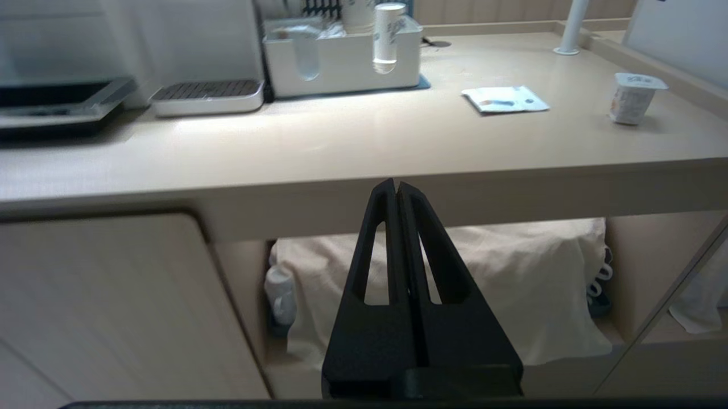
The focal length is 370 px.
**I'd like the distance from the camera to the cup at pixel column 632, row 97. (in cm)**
It's 55.8 centimetres away.

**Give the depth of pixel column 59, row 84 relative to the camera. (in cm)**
About 63.0 centimetres.

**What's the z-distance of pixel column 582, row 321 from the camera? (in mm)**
The camera is 812 millimetres from pixel column 582, row 321.

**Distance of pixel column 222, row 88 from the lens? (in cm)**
67.8 centimetres.

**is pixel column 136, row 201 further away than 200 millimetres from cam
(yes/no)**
Yes

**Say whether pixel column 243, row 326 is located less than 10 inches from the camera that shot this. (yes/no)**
No

